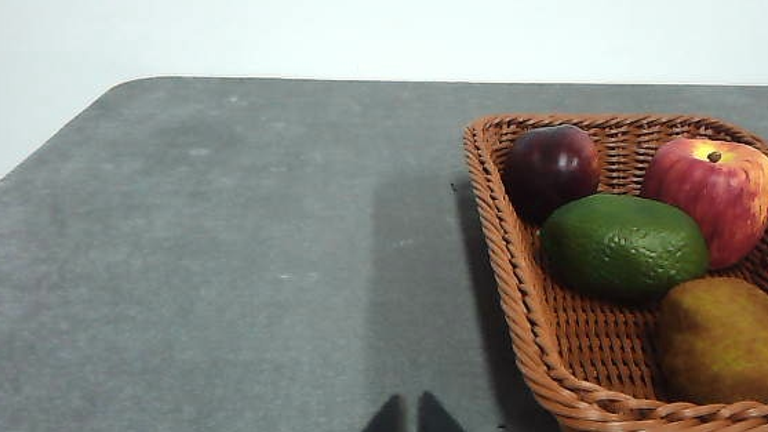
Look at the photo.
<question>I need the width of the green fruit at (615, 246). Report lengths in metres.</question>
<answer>0.055 metres.</answer>
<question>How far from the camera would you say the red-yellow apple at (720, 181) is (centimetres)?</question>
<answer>33.5 centimetres.</answer>
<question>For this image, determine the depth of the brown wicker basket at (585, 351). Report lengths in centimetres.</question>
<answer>30.8 centimetres.</answer>
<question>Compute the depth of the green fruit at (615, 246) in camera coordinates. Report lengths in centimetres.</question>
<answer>31.8 centimetres.</answer>
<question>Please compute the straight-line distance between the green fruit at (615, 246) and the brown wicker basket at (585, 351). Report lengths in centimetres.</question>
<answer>5.6 centimetres.</answer>
